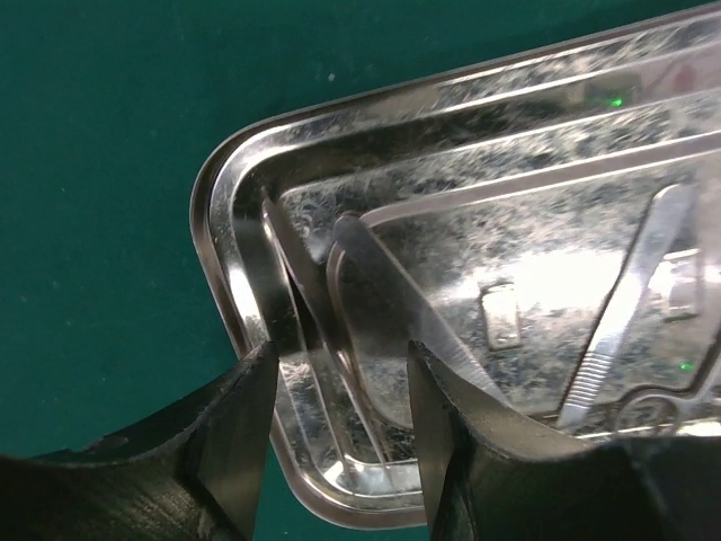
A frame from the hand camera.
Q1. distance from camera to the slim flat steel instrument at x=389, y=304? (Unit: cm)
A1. 15.8 centimeters

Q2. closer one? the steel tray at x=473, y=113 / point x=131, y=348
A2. the steel tray at x=473, y=113

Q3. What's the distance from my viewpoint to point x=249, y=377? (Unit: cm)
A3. 10.8 centimeters

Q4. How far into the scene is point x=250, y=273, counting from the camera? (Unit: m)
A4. 0.156 meters

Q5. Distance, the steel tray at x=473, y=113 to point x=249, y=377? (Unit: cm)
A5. 9.9 centimeters

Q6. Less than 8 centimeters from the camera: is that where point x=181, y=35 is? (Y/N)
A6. N

